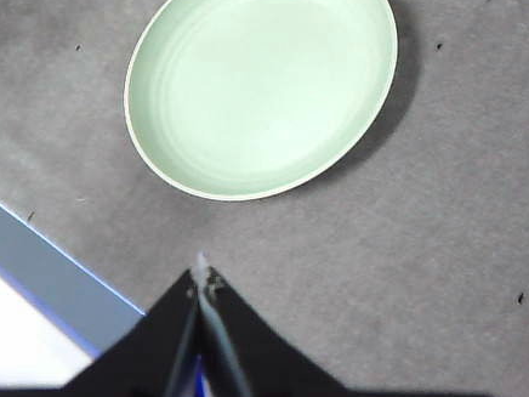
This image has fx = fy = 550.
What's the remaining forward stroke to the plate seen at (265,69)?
28.4 cm
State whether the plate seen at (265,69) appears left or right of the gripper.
Right
